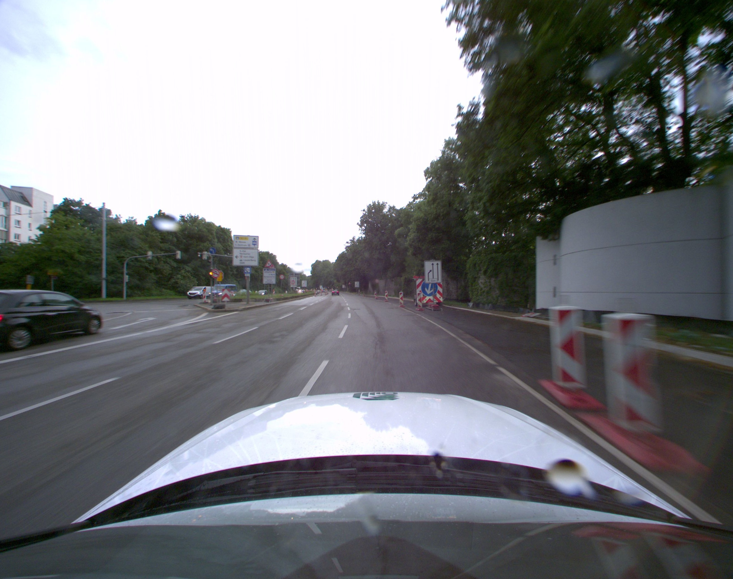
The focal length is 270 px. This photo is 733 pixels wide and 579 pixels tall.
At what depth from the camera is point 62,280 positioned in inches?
1327

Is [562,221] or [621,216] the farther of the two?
[562,221]

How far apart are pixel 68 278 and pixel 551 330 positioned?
48.4 m

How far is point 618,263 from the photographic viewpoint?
29.6ft

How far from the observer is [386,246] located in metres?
55.3

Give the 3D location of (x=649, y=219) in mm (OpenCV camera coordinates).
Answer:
(8550, -2073, 8436)

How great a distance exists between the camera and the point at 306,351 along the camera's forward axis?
666cm

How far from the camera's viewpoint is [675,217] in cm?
809

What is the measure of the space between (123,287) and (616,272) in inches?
1912

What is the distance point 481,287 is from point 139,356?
68.0ft

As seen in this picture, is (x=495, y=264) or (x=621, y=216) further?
(x=495, y=264)

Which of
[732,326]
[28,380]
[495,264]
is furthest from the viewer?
[495,264]

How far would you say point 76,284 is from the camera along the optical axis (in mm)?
33097

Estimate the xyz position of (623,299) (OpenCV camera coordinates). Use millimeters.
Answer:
(8181, 366, 8913)

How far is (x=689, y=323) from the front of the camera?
7620 mm

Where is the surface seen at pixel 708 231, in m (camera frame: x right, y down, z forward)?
(9.54, -1.56, 7.77)

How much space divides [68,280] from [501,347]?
154 ft

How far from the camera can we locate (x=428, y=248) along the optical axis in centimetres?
2829

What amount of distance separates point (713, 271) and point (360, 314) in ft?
45.0

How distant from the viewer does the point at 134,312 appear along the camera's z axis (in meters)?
18.0

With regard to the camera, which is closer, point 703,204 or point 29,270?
point 703,204

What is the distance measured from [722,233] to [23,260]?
175 feet

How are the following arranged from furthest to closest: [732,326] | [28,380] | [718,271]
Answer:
[718,271] → [732,326] → [28,380]
